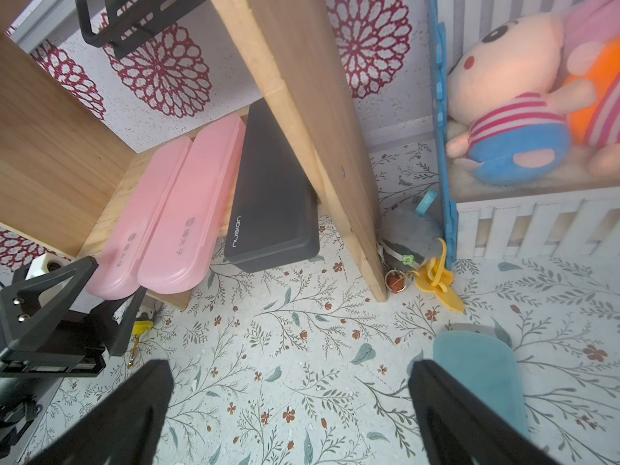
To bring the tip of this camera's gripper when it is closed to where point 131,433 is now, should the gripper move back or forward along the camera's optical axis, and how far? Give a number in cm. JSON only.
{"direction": "back", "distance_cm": 1.9}

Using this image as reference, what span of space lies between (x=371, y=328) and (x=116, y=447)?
1.059 feet

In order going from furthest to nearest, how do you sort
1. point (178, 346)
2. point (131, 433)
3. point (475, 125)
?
point (178, 346) > point (475, 125) > point (131, 433)

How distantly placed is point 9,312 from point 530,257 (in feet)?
1.819

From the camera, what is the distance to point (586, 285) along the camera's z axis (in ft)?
0.980

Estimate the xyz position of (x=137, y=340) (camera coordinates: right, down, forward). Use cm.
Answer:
(-35.0, 20.3, 50.5)

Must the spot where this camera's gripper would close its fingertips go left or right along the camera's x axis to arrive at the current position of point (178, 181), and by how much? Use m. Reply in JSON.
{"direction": "left", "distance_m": 0.147}

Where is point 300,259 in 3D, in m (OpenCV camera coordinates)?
(-0.007, 0.018, 0.188)

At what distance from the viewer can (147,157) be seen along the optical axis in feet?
1.380

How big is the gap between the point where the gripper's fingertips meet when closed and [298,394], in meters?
0.294

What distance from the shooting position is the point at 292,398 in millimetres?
348

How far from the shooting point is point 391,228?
330 mm

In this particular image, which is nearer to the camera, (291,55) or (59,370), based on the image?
(291,55)

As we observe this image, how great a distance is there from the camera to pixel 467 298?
13.09 inches

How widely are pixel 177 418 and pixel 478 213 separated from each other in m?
0.493

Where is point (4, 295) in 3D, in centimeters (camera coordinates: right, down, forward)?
(-30.0, 5.8, 23.3)

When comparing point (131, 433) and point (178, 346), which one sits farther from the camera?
point (178, 346)

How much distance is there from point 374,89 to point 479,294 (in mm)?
358

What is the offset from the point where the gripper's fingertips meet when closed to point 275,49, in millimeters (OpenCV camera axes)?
(-10, -134, 30)

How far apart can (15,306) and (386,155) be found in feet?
1.797

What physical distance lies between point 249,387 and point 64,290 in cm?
25.9

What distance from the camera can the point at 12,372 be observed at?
21.2 centimetres

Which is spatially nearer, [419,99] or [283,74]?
[283,74]

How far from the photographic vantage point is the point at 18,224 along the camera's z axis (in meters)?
0.292

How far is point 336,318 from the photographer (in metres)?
0.382

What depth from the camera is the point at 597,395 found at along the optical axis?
0.257 meters

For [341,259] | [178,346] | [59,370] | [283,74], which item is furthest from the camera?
[178,346]
